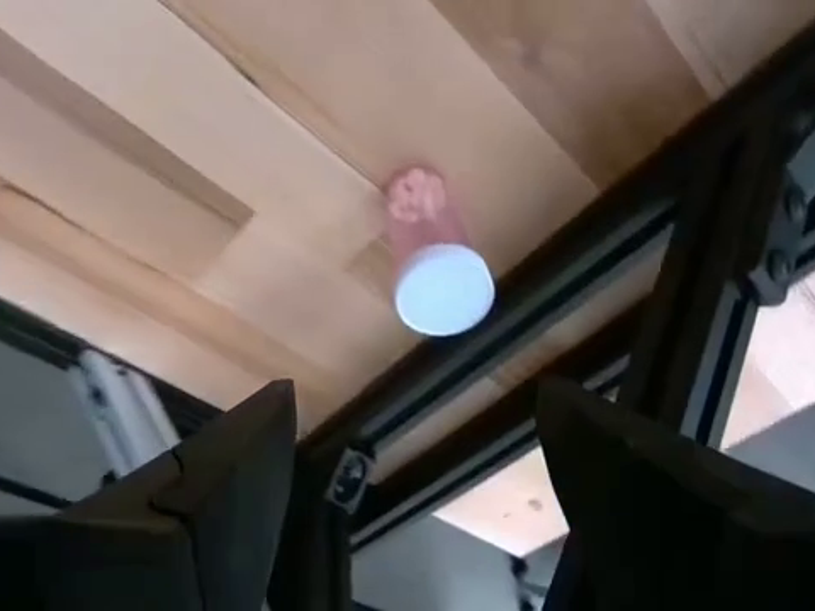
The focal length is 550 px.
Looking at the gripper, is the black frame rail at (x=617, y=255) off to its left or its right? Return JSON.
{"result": "right"}

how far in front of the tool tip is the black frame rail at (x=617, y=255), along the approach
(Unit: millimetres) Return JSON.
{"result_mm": 94}

